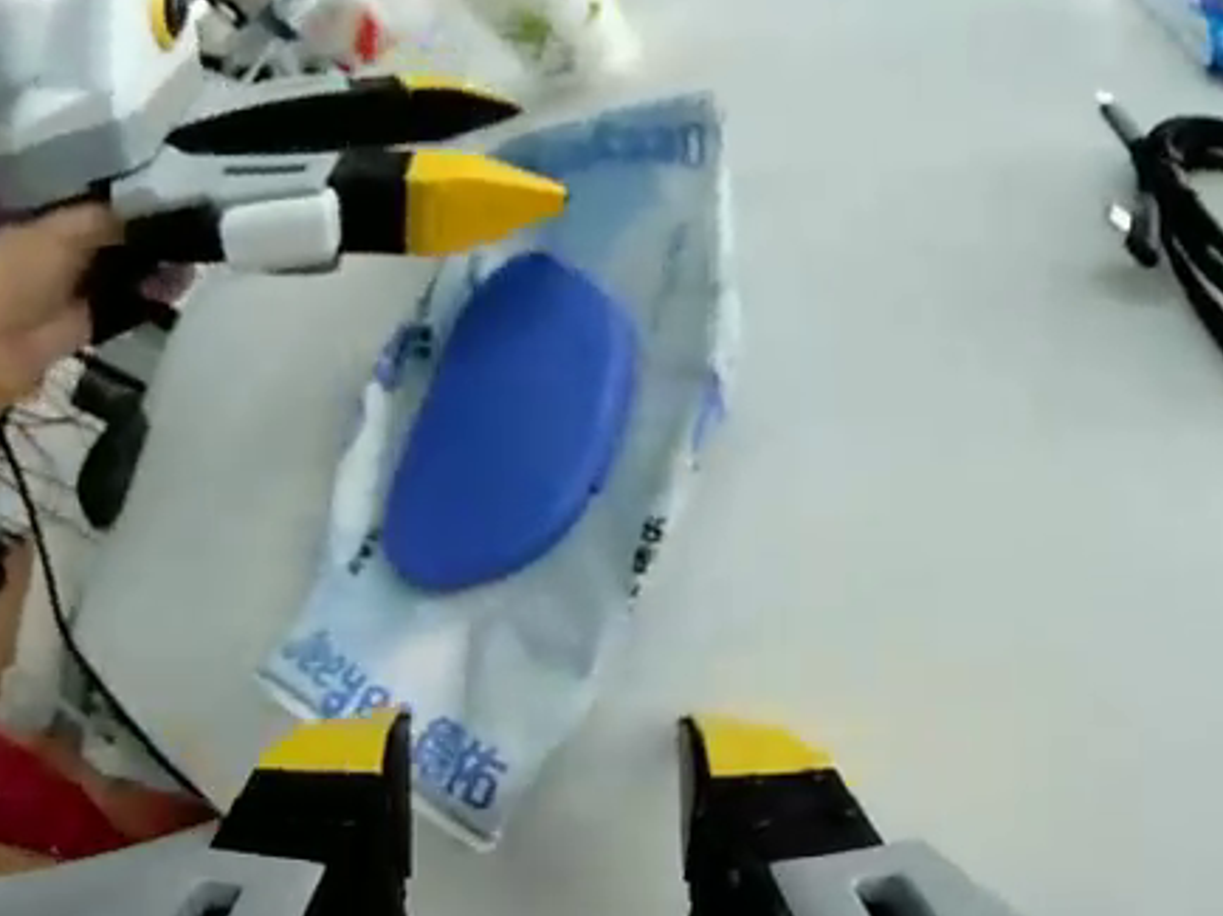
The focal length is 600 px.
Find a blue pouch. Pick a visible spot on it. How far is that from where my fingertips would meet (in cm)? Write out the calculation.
Where the fingertips would meet: at (591, 704), depth ≈ 12.8 cm
Blue pouch: at (517, 429), depth ≈ 16.1 cm
Ahead = object depth - fingertip depth = 16.1 - 12.8 = 3.3 cm
Right of the fingertips ≈ -1.8 cm
Down from the fingertips ≈ -6.4 cm
Straight-line distance = √(ahead² + right² + down²) = √(3.3² + (-1.8)² + (-6.4)²) = 7.4 cm
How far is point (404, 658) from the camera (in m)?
0.155
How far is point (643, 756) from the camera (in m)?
0.121
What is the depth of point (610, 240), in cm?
16.9
